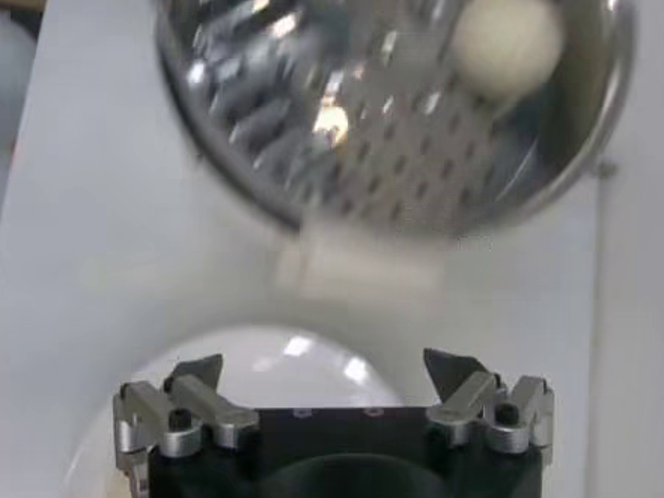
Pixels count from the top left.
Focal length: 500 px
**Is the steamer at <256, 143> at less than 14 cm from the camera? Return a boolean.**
false

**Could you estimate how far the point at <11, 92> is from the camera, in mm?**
Somewhere near 880 mm.

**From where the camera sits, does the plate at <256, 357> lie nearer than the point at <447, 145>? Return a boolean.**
false

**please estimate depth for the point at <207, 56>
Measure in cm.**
Depth: 32.2 cm.

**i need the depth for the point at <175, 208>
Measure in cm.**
That's 44.7 cm.

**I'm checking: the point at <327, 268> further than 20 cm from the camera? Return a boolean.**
true

